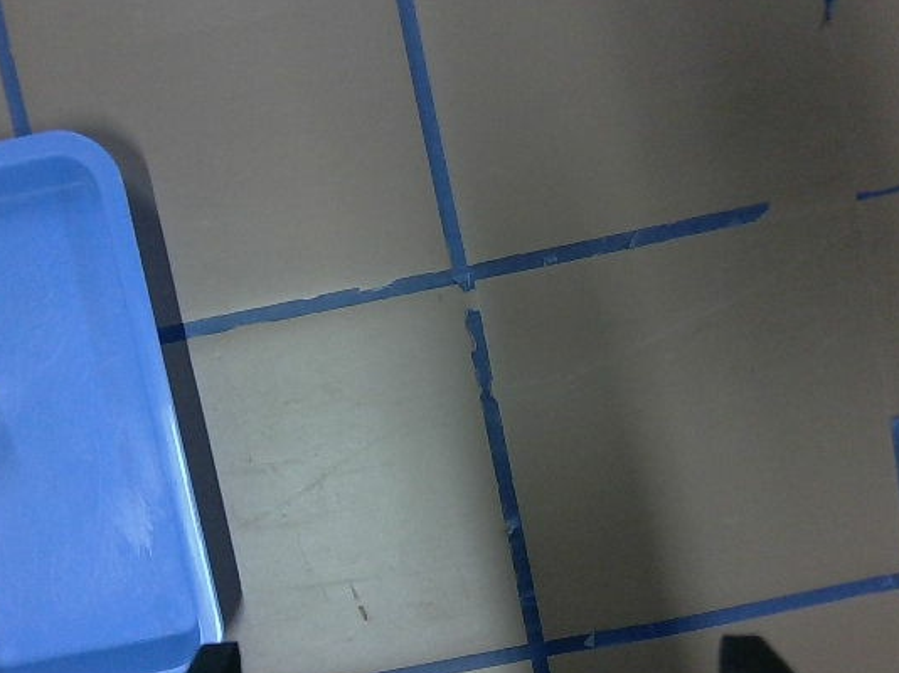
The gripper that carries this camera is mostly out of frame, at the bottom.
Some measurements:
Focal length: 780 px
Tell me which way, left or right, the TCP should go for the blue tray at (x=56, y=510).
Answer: Compared with the jaws, the blue tray at (x=56, y=510) is off to the left.
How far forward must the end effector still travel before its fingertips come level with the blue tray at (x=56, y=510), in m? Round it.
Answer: Counting only the direction the gripper points, the blue tray at (x=56, y=510) is ahead of the jaw tips by 0.31 m.
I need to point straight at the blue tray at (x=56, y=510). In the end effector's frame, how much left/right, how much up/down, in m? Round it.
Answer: The in-plane displacement from the gripper axis to the blue tray at (x=56, y=510) amounts to 0.24 m to the left and 0.06 m down.
